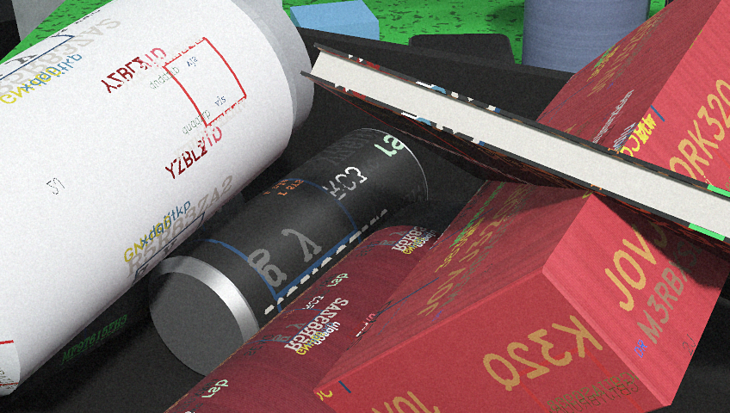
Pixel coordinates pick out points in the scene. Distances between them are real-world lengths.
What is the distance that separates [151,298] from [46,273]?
4.03 inches

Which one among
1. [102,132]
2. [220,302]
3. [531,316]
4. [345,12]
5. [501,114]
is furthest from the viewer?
[345,12]

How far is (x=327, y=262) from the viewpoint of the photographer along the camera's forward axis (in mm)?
361

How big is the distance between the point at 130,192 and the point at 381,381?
94mm

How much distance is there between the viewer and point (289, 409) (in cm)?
24.1

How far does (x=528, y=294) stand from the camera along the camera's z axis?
0.604ft

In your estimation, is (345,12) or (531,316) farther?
(345,12)

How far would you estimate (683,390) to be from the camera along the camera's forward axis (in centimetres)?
34.1

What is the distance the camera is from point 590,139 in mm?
242

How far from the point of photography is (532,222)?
21.5 centimetres

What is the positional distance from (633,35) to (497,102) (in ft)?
0.37

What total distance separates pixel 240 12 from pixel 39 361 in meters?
0.13

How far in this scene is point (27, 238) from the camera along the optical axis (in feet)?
0.79

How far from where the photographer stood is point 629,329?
7.25 inches

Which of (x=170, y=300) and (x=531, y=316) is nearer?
(x=531, y=316)

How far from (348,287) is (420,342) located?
0.08 meters

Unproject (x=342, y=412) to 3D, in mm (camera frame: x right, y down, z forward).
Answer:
(-6, 54, 244)

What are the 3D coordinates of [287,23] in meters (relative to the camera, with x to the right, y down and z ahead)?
(-0.027, -0.064, 0.325)

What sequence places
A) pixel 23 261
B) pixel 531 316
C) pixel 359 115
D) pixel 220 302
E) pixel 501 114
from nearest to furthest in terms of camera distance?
pixel 531 316
pixel 501 114
pixel 23 261
pixel 220 302
pixel 359 115

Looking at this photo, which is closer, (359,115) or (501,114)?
(501,114)

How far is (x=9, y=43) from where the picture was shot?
11.191ft

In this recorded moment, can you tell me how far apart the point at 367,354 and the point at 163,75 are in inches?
4.35

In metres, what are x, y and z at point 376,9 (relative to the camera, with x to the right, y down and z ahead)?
(0.010, -0.164, 0.773)
